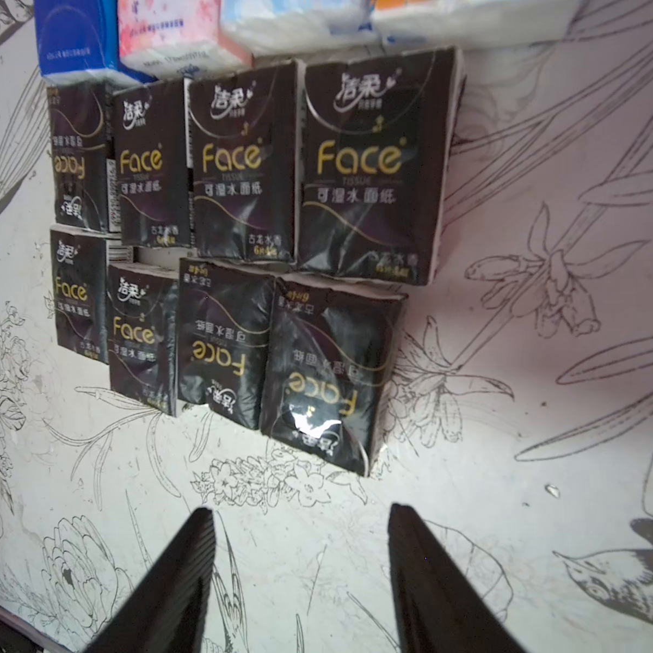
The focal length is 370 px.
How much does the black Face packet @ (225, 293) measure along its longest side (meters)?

0.060

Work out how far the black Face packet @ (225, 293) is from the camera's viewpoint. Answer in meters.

0.146

